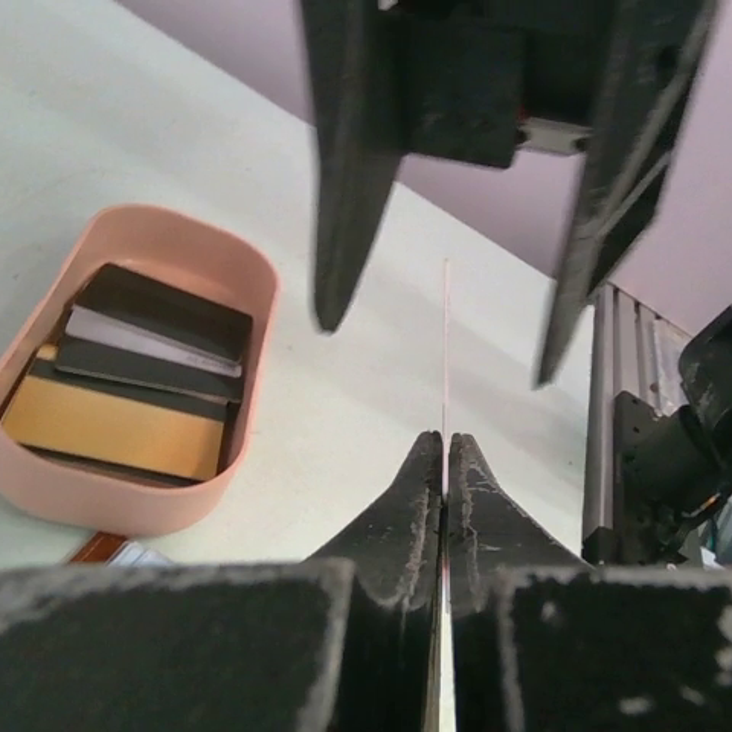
**Question:** What is the depth gap between the gripper fingertips and the card holder near x=139, y=237, along the approach direction only in cm? Number only.
**Answer:** 21.3

**Question:** In the left-right direction, how far is the card holder near x=139, y=237 from the fingers in cm? Number only. Positive means right.
**Answer:** -17.7

